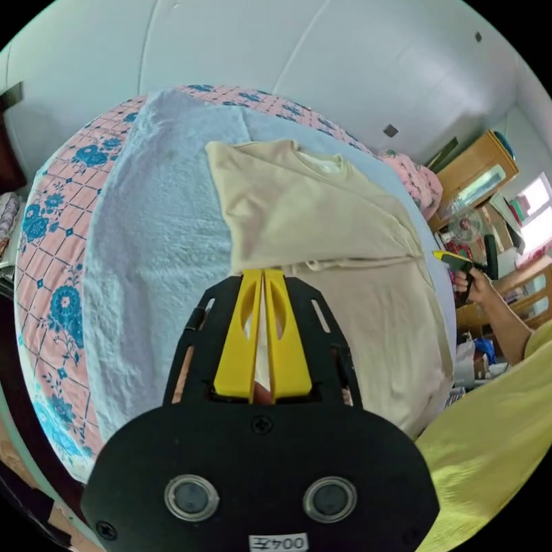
Q1. Work out how far point (304, 331) is from the camera's viewpoint.
A1. 8.2 cm

Q2. Checking: how far is point (322, 258) from my camera right now?
A2. 33.4 cm

Q3. Which of point (173, 155) and point (274, 162) is the camera farther from?
A3. Point (274, 162)

